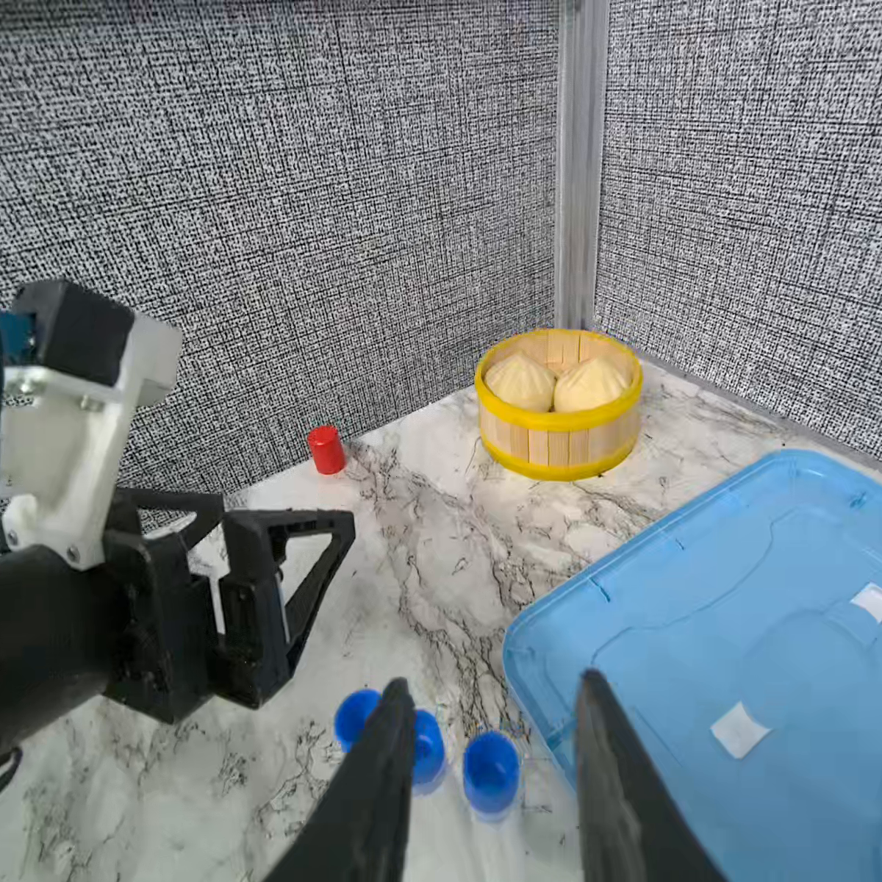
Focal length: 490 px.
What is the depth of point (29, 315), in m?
0.167
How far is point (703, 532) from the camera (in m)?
0.388
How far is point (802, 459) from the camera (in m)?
0.430
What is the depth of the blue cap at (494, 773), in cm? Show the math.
Real span ≈ 1.5 cm
Edges: (463, 773), (519, 773)
Apparent span = 519 − 463 = 56 px
Depth = focal length × real span / apparent span = 490 × 1.5 / 56 = 13.1 cm
